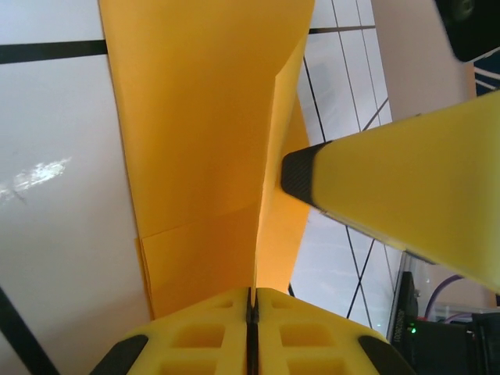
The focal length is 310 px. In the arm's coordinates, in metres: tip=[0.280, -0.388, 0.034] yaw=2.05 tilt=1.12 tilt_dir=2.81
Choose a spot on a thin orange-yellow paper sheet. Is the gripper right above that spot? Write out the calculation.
Thin orange-yellow paper sheet: pixel (205, 70)
Going straight down, the gripper lands at: (216, 298)
Offset right in the picture ~ -0.013 m
Offset up in the picture ~ 0.075 m
Picture right, in the arm's axes = (cos(yaw), sin(yaw)) = (cos(2.05), sin(2.05)) = (-0.461, 0.887)
Picture up, in the arm's axes = (-sin(yaw), cos(yaw)) = (-0.887, -0.461)
Move = offset right * picture right + offset up * picture up = -0.013 * (-0.461, 0.887) + 0.075 * (-0.887, -0.461) = (-0.061, -0.046) m
Target = tip + move = (0.280, -0.388) + (-0.061, -0.046) = (0.219, -0.434) m
Distance to move = sqrt((-0.061)**2 + (-0.046)**2) = 0.076 m
Lined up (within 0.02 m)? 0.076 >= 0.02, so no
